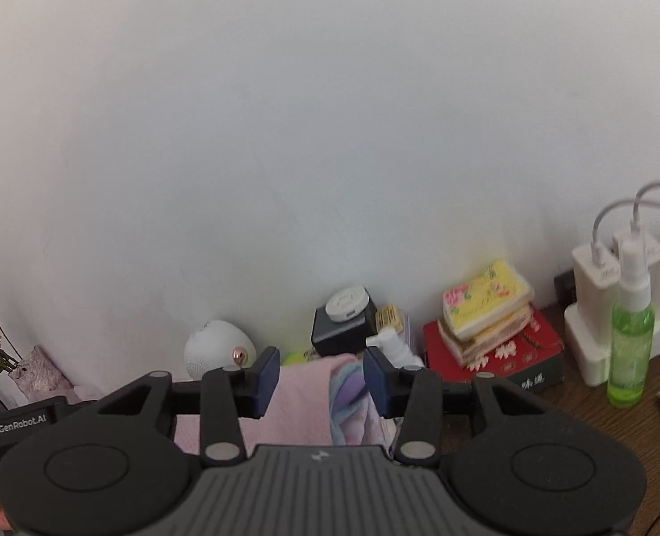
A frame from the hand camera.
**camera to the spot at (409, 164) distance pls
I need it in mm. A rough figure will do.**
252 mm

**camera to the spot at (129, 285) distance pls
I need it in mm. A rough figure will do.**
389 mm

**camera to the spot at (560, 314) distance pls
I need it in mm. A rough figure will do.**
243 mm

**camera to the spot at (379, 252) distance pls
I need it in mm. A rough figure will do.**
294 mm

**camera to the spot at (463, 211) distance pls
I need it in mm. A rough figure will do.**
259 mm

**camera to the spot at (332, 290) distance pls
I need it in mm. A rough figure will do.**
322 mm

